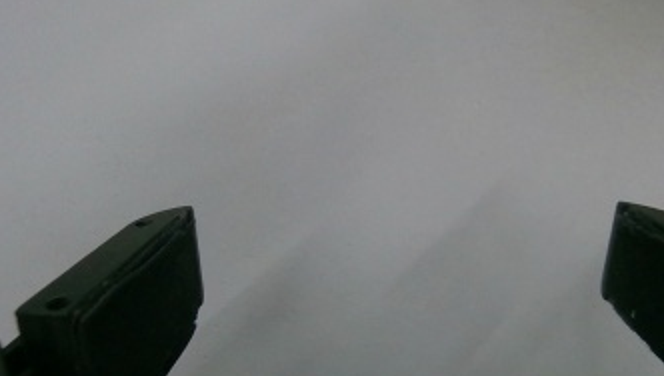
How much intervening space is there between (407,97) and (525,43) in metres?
0.051

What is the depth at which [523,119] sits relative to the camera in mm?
143

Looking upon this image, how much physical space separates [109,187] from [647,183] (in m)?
0.171

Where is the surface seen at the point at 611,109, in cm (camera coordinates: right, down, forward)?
(9.5, -2.7, 14.2)

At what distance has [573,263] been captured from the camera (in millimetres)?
120

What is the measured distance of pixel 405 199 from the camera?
0.134 m

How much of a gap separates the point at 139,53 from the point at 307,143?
7.7cm

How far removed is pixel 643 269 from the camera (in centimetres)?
7.6

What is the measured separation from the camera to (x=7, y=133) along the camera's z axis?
156mm

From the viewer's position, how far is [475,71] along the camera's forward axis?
0.153 metres

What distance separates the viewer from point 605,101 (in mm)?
143

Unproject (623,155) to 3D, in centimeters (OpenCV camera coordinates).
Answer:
(9.4, -1.1, 13.4)

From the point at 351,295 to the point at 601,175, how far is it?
0.087m

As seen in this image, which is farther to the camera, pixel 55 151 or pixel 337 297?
pixel 55 151

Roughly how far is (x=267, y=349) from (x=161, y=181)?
0.064 metres

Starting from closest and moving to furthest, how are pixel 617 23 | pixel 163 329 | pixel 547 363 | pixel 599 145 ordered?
pixel 163 329 → pixel 547 363 → pixel 599 145 → pixel 617 23

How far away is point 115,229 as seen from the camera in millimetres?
137

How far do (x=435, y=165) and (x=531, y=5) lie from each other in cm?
8.2

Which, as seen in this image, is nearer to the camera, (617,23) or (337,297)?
(337,297)

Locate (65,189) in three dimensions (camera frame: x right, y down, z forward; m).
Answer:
(-0.086, 0.000, 0.145)

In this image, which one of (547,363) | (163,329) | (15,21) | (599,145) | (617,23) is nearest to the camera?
(163,329)

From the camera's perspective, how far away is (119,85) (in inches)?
6.37

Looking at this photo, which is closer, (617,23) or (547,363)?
(547,363)
